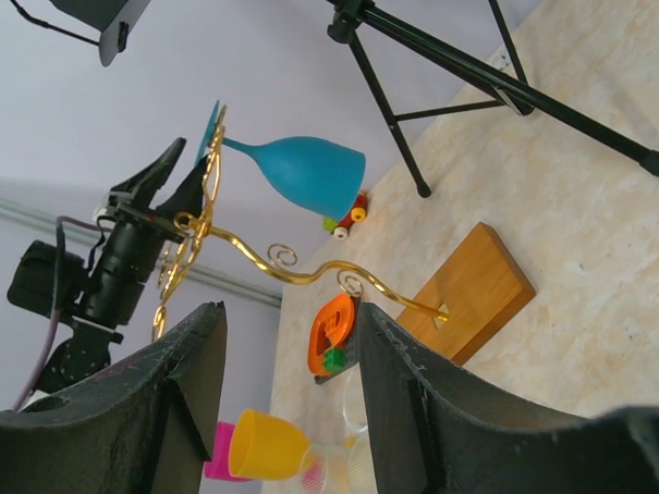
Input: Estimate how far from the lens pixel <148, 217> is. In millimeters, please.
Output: Approx. 465 mm.
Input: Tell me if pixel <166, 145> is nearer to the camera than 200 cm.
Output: Yes.
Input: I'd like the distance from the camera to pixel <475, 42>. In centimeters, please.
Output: Approx. 70.3 cm.
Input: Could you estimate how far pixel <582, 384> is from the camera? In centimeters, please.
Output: Approx. 40.5 cm.
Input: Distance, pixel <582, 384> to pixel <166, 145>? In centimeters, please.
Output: Approx. 74.9 cm.
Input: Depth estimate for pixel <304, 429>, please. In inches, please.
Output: Approx. 32.5 in.
